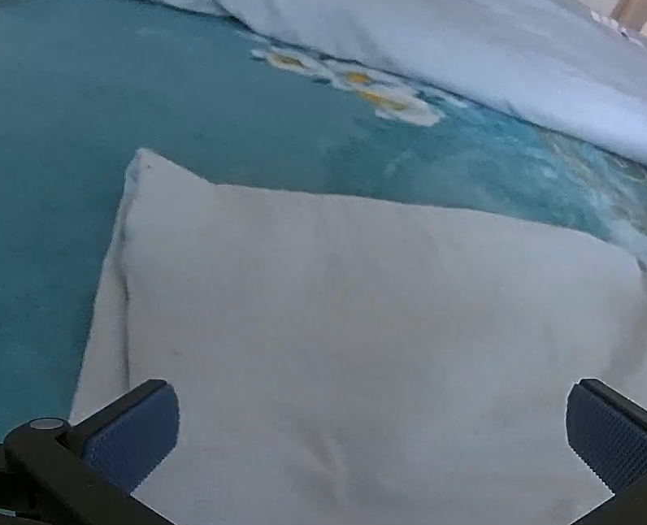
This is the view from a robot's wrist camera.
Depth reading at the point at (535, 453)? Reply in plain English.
Depth: 21.2 centimetres.
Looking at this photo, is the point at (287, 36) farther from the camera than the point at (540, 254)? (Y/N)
Y
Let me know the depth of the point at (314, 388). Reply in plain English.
20.5 centimetres, roughly.
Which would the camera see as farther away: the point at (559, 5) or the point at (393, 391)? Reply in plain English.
The more distant is the point at (559, 5).
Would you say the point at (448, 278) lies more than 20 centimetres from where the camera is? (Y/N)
Y
